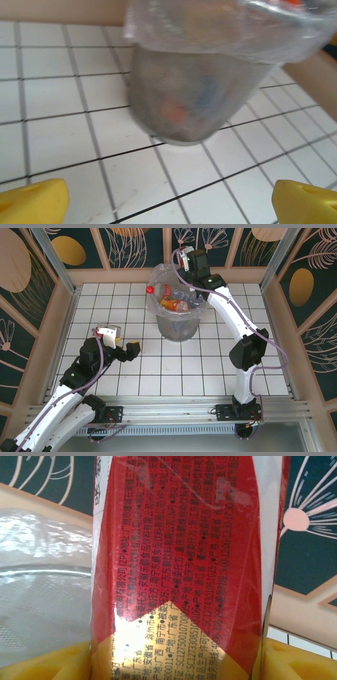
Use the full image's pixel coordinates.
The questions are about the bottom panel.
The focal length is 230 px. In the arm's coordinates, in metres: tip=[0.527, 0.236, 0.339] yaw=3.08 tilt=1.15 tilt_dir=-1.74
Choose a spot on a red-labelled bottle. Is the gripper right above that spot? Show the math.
Red-labelled bottle: pixel (185, 543)
Going straight down, the gripper lands at: (172, 651)
Error right in the picture ≈ -0.007 m (as if seen from straight overhead; perspective puts the point's pixel right of the landing spot)
Error up in the picture ≈ 0.015 m
Picture right, in the arm's axes = (cos(yaw), sin(yaw)) = (cos(3.08), sin(3.08)) = (-0.998, 0.062)
Picture up, in the arm's axes = (-sin(yaw), cos(yaw)) = (-0.062, -0.998)
Move = error right × picture right + error up × picture up = -0.007 × (-0.998, 0.062) + 0.015 × (-0.062, -0.998) = (0.006, -0.015) m
New position = tip + move = (0.527, 0.236) + (0.006, -0.015) = (0.533, 0.221) m
Length of the move = √(0.006² + (-0.015)²) = 0.016 m
Lined up (within 0.02 m)? 0.016 < 0.02, so yes
